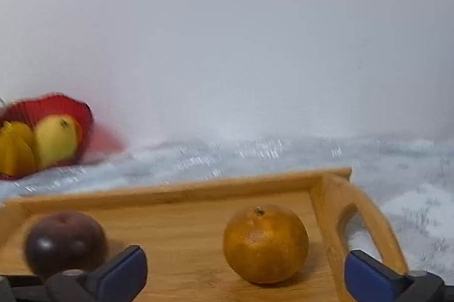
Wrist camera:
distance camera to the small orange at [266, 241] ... 0.208 m
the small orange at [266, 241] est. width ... 0.052 m
